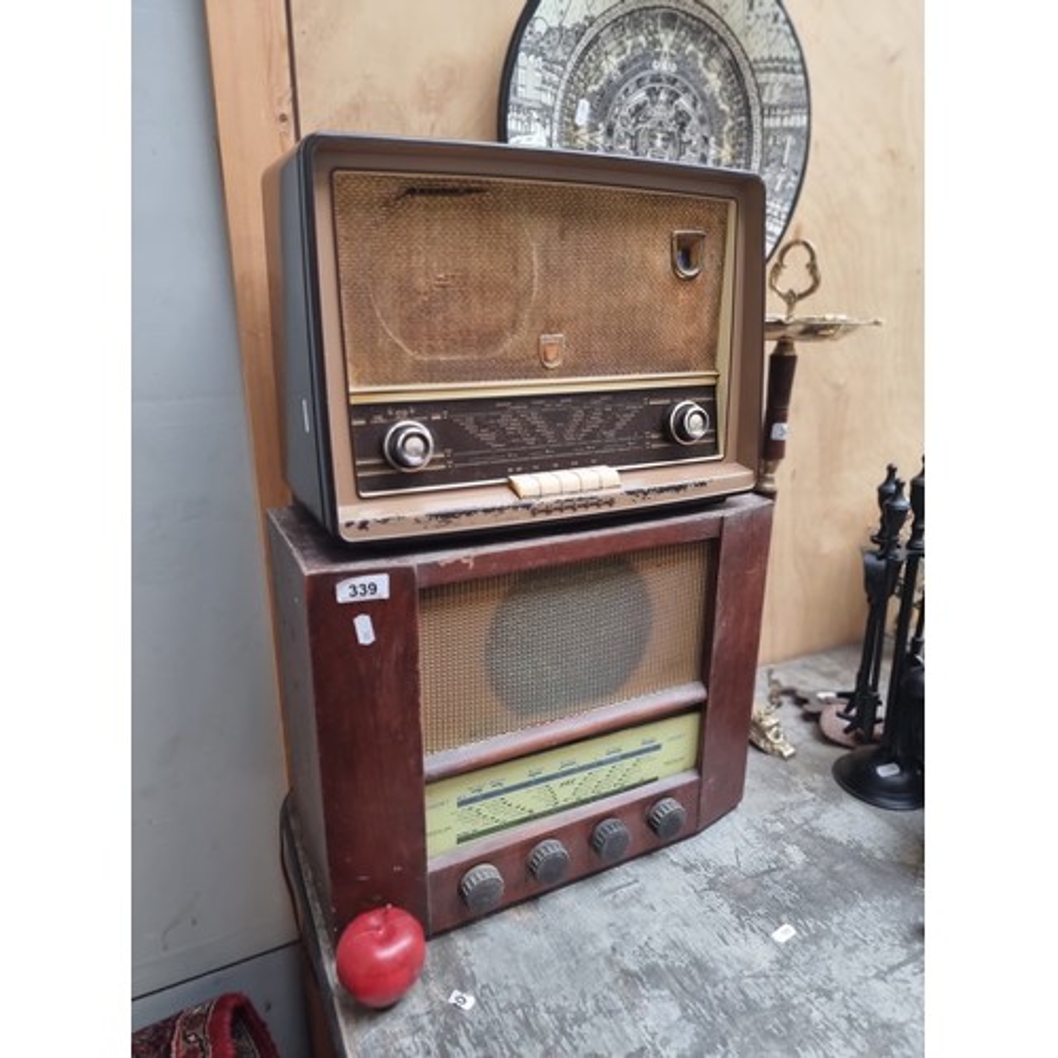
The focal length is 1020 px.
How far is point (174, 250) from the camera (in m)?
1.121
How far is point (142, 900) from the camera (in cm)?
128.7
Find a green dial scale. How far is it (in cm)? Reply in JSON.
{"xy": [555, 781], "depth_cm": 109.5}
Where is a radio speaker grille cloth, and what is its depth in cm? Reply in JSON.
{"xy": [519, 282], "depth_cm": 98.8}
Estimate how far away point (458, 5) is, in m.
1.163
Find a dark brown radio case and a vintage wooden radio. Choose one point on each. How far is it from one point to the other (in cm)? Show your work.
Dark brown radio case: pixel (511, 703), depth ≈ 105.6 cm
Vintage wooden radio: pixel (511, 333), depth ≈ 99.4 cm
Gap across the image ≈ 37.2 cm
Depth gap = 105.6 - 99.4 = 6.2 cm
Distance = √(gap across the image² + depth gap²) = √(37.2² + 6.2²) = 37.7 cm
